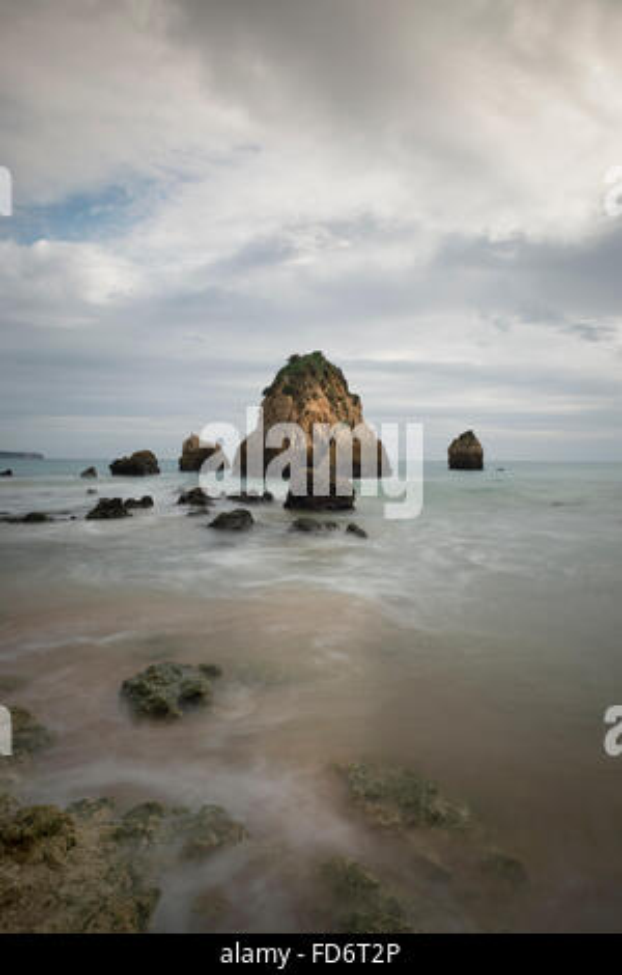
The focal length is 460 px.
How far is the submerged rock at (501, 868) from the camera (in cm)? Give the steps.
Edge pixels: (481, 864), (526, 872)
Physical span ≈ 22.5 cm
Span in the image = √((526 − 481)² + (872 − 864)²) = 46 px
Distance = focal length × physical span / span in the image = 460 × 22.5 / 46 = 225.0 cm
